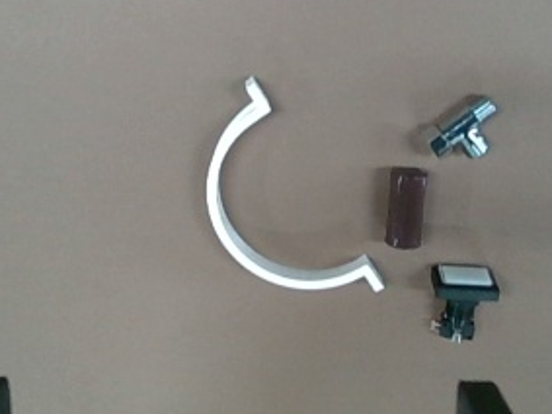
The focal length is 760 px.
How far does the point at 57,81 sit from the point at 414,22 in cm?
28.5

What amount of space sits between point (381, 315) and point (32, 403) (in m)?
0.319

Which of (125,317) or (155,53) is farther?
(125,317)

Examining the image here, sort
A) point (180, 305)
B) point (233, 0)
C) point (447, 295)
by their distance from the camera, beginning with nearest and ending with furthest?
point (233, 0) < point (447, 295) < point (180, 305)

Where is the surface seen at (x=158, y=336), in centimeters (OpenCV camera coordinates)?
(-10.1, 11.0, 66.5)

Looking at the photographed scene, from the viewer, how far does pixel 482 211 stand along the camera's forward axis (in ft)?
2.043

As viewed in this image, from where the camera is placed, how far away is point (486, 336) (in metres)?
0.659

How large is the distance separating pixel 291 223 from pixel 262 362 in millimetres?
130

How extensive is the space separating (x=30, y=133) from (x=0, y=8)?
0.332ft

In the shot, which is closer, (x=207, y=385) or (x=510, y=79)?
(x=510, y=79)

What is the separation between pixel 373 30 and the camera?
577mm

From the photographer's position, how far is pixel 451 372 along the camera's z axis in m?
0.670

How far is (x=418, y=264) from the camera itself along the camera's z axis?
639 millimetres

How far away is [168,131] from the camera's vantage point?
60.7 centimetres

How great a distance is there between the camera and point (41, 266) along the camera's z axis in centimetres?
64.7

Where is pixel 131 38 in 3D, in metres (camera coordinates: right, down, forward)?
(-0.113, -0.133, 0.584)

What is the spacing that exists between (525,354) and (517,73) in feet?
0.806

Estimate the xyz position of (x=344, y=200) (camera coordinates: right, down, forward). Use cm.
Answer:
(5.6, -0.7, 62.2)

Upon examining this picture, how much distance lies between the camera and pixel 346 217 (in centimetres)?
62.7

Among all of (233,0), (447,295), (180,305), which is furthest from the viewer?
(180,305)

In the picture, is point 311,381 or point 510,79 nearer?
point 510,79

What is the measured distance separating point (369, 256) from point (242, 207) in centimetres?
11.3

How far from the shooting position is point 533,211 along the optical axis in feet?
2.040
